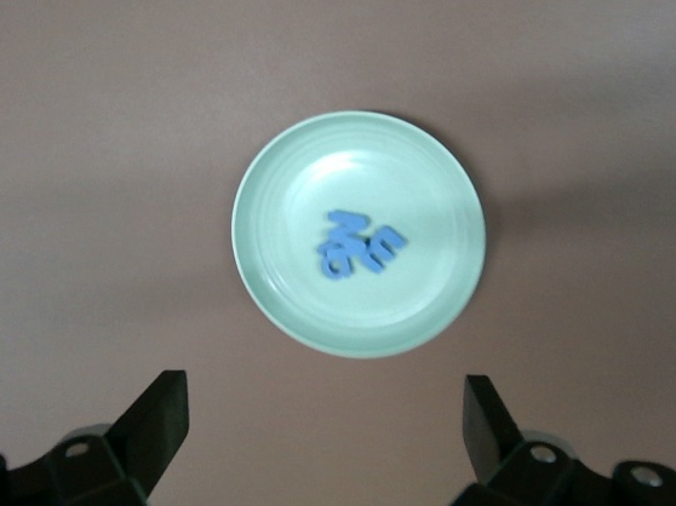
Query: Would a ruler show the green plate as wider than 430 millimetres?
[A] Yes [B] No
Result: [B]
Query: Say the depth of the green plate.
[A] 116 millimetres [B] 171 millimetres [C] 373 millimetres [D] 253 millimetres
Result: [C]
